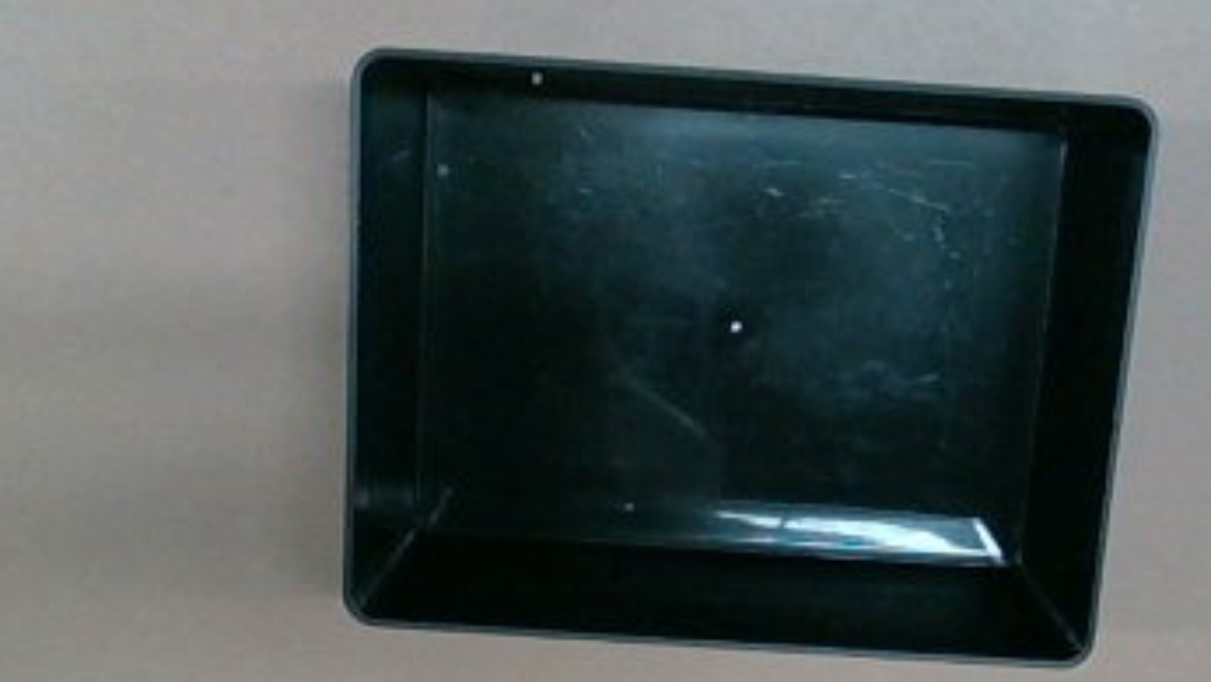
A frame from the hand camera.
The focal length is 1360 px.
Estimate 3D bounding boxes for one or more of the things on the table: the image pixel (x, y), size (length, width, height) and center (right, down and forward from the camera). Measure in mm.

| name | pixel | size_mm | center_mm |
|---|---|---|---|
| black plastic tray | [656, 354] | [334, 245, 78] | [59, 5, 614] |

